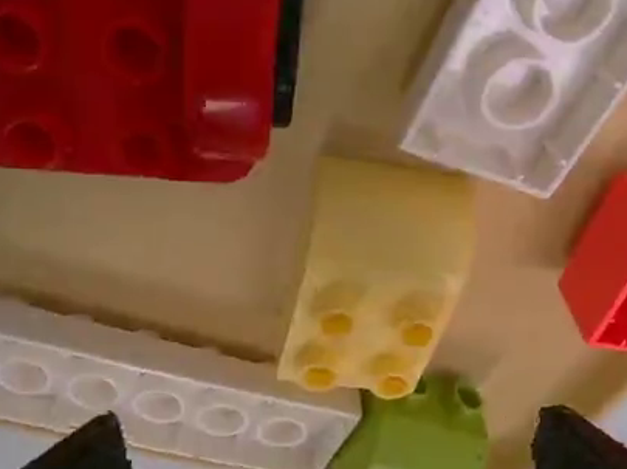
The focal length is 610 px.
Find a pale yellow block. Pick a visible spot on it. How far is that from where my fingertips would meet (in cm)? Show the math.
Where the fingertips would meet: at (333, 443), depth ≈ 9.5 cm
Pale yellow block: at (389, 243), depth ≈ 11.5 cm
Ahead = object depth - fingertip depth = 11.5 - 9.5 = 2.0 cm
Right of the fingertips ≈ 1.1 cm
Down from the fingertips ≈ -3.1 cm
Total distance = √(ahead² + right² + down²) = √(2.0² + 1.1² + (-3.1)²) = 3.8 cm
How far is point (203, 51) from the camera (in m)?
0.077
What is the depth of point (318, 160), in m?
0.123
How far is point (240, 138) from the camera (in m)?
0.086
